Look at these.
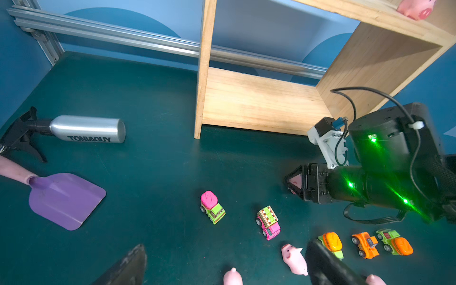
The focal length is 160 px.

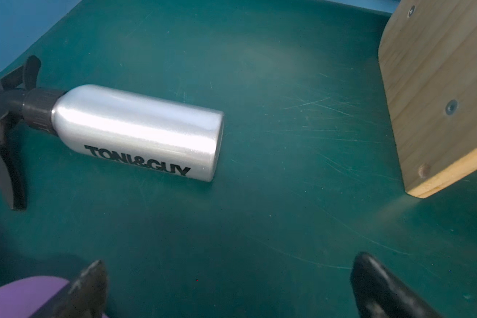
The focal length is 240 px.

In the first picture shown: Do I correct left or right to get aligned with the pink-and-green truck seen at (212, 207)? left
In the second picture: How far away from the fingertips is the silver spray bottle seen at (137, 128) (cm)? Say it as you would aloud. nine centimetres
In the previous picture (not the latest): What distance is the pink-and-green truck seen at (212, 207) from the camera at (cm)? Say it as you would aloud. twenty-eight centimetres
